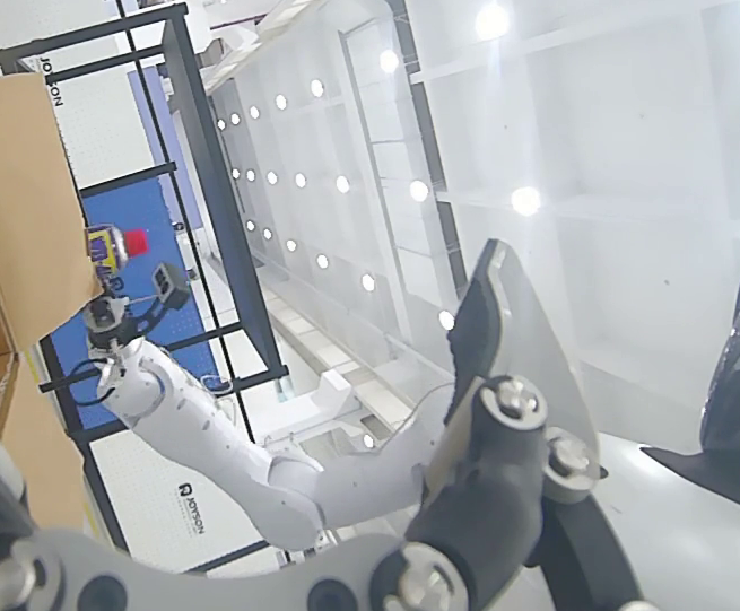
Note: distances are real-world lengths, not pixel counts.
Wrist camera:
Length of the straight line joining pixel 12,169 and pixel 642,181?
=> My estimate is 5.31m.
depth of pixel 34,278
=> I'd estimate 0.42m.
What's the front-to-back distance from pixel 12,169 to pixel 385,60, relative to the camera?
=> Pixel 385,60 is 5.94m farther back.
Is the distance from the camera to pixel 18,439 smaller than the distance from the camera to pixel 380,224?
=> yes
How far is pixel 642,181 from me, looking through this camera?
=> Estimated at 4.98m.
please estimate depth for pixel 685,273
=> About 5.04m from the camera.
